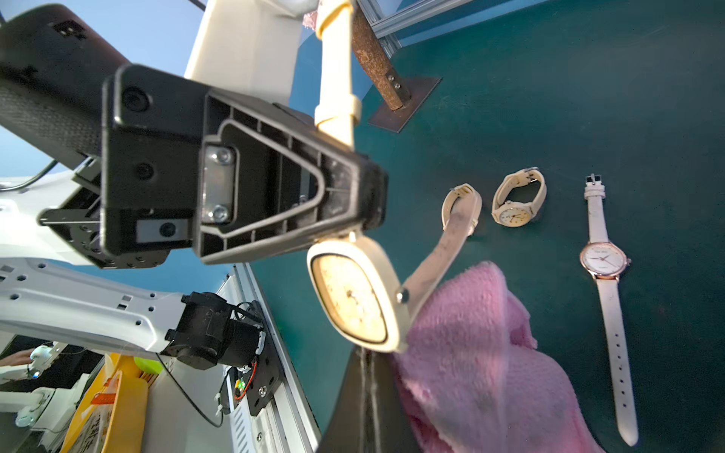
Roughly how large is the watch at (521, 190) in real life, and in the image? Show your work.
Physical size: about 7.4 cm
Edge pixels: (506, 226), (532, 167)
Size in the image = sqrt((532 - 506)^2 + (226 - 167)^2) = 64 px
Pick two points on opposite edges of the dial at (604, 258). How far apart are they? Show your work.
Physical size: about 2.8 cm
Edge pixels: (604, 242), (604, 275)
Size in the image = 275 - 242 = 33 px
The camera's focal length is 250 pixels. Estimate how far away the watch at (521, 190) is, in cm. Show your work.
Distance from the camera = focal length * physical size / size in the image = 250 * 7.4 / 64 = 28.9 cm
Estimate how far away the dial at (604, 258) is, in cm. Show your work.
Distance from the camera = focal length * physical size / size in the image = 250 * 2.8 / 33 = 21.2 cm
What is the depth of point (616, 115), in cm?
28.5
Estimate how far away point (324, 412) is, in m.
0.316
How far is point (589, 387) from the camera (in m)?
0.193
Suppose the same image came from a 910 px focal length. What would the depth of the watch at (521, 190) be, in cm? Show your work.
Distance from the camera = focal length * physical size / size in the image = 910 * 7.4 / 64 = 105.2 cm
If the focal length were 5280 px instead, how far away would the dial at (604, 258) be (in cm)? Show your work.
Distance from the camera = focal length * physical size / size in the image = 5280 * 2.8 / 33 = 448.0 cm
